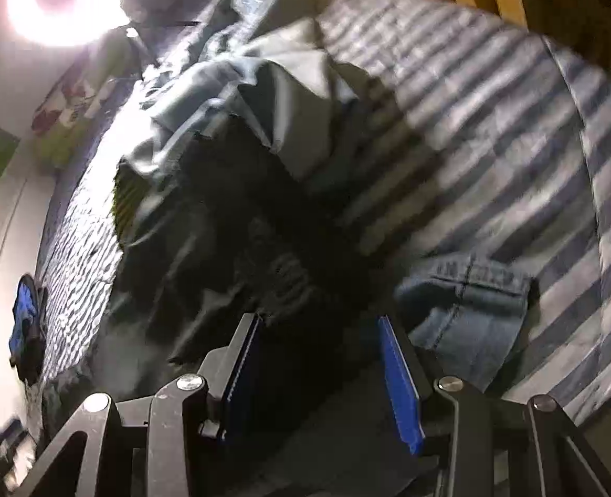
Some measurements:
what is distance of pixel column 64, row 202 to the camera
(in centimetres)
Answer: 95.3 centimetres
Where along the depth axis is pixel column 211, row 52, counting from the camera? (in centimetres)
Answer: 38.0 centimetres
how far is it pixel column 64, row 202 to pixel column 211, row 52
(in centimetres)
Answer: 96.1 centimetres
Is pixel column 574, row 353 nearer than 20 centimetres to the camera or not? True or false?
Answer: true
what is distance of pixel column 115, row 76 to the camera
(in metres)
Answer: 1.126 metres
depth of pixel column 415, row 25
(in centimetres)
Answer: 19.6 centimetres
